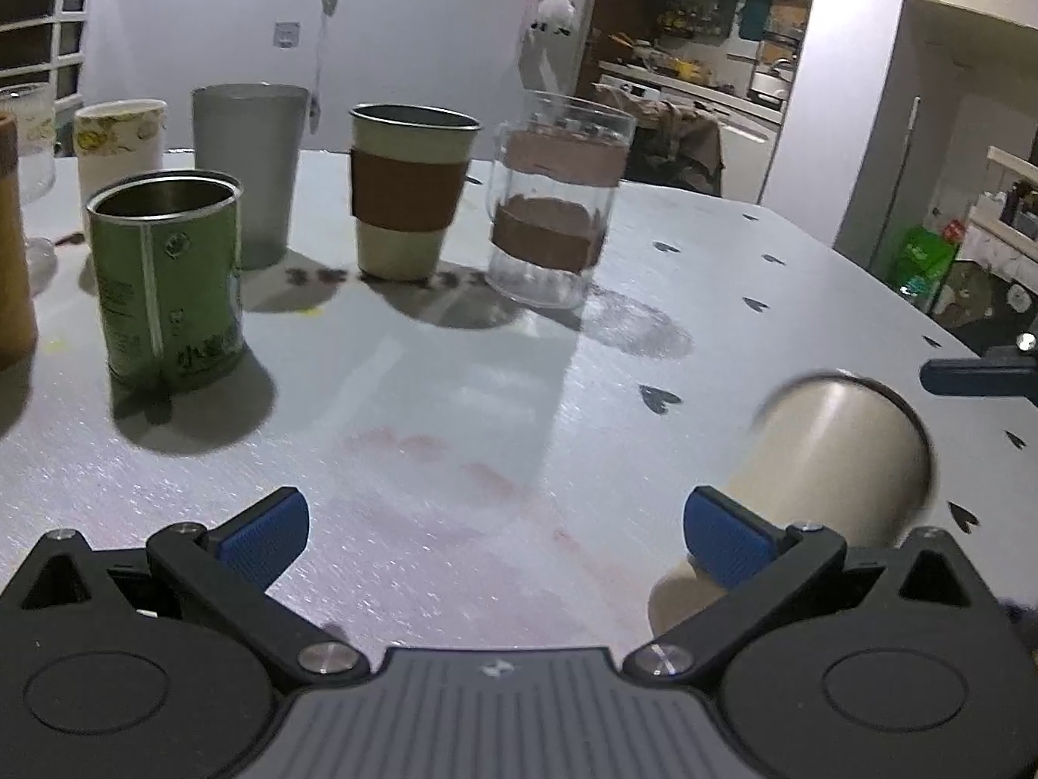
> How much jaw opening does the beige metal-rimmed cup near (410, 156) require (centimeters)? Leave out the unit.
6.8
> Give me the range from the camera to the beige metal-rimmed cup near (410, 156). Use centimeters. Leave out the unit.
31.3
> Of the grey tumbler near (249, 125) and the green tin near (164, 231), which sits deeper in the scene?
grey tumbler
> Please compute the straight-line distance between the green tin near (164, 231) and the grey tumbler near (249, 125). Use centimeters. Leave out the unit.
12.9
